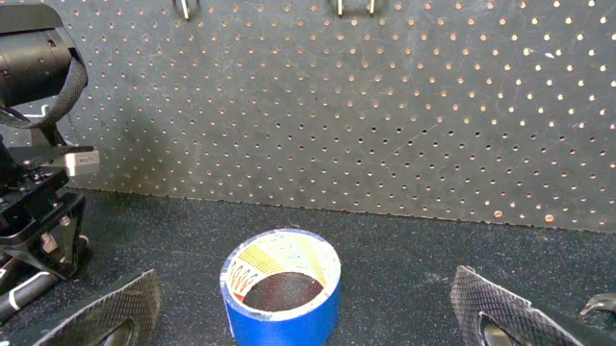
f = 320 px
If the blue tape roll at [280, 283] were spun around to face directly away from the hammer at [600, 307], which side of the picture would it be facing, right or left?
left
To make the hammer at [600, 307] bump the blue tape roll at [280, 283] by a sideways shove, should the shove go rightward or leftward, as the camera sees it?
leftward
